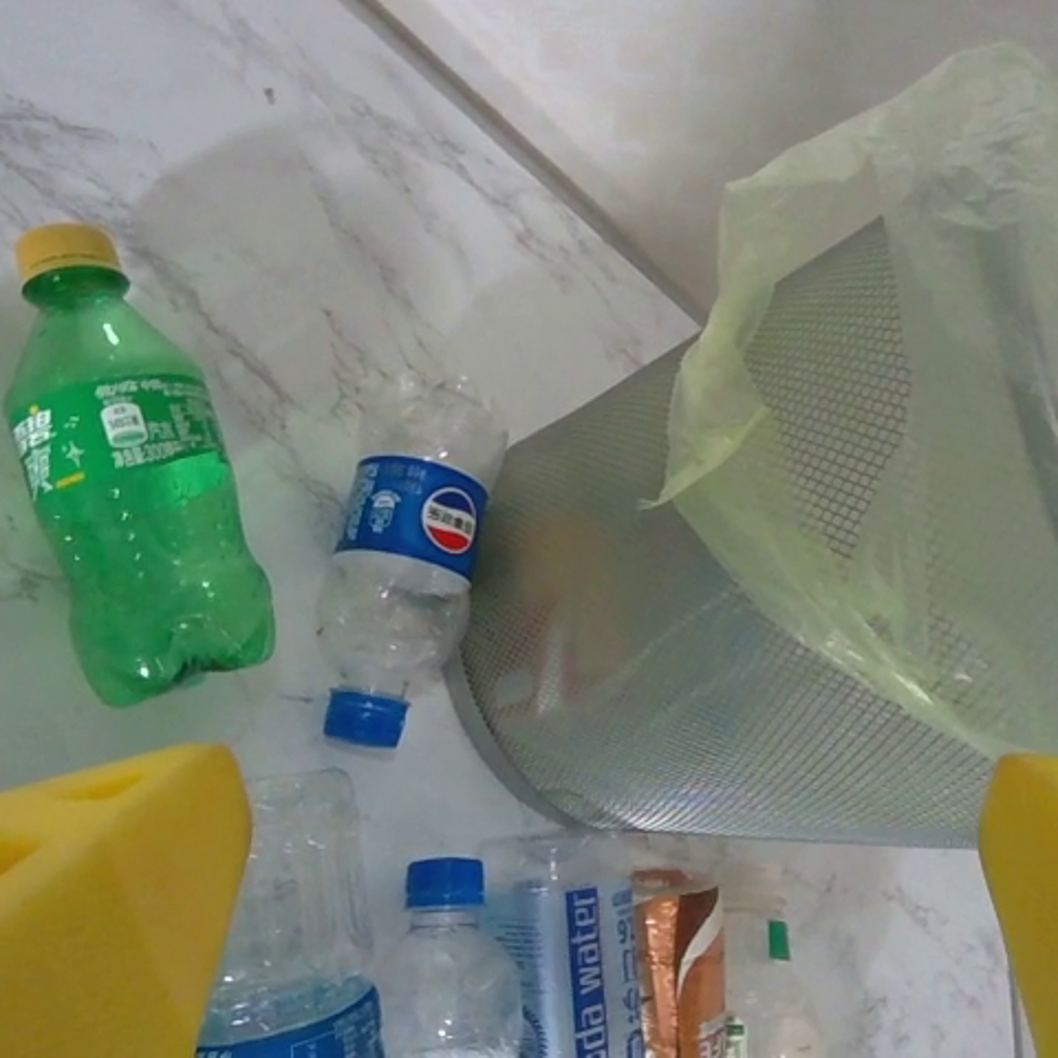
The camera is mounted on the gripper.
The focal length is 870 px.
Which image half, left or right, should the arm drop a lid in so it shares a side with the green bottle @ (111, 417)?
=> left
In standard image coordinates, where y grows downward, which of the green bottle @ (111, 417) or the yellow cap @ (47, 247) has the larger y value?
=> the green bottle
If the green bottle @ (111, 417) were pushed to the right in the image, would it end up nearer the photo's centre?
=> yes
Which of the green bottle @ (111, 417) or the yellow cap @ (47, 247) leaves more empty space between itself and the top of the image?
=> the green bottle
